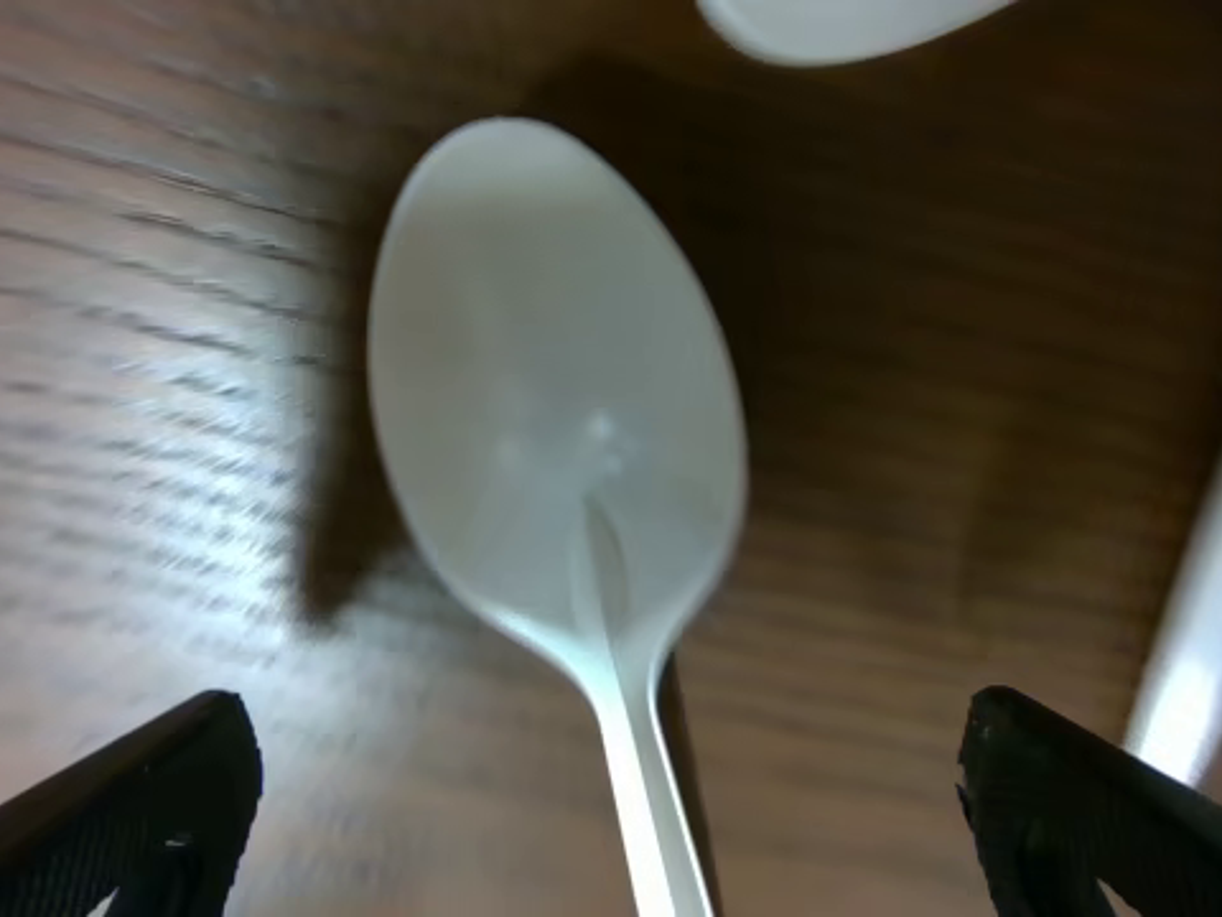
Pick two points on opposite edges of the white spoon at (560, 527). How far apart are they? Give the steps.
True size ≈ 4.3 cm
Edge pixels: (429, 560), (748, 481)
Apparent size = √((748 − 429)² + (560 − 481)²) = 329 px
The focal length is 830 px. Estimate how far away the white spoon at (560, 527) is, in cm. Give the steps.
Distance = focal length × true size ÷ apparent size = 830 × 4.3 ÷ 329 = 10.8 cm
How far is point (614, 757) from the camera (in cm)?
12.1
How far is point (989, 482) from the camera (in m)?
0.107
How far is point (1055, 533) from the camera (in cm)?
11.1
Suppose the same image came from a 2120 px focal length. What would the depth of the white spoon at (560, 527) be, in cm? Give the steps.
Distance = focal length × true size ÷ apparent size = 2120 × 4.3 ÷ 329 = 27.7 cm
